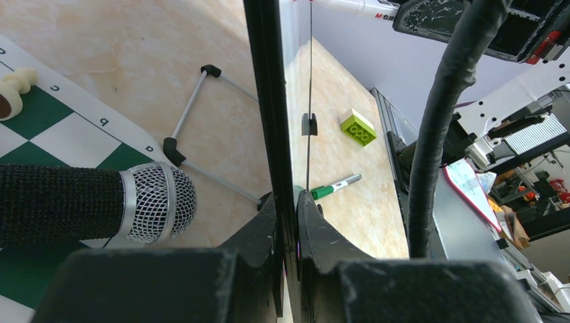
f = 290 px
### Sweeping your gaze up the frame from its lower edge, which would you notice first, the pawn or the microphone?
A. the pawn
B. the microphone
B. the microphone

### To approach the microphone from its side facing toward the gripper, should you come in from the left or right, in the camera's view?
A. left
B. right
B. right

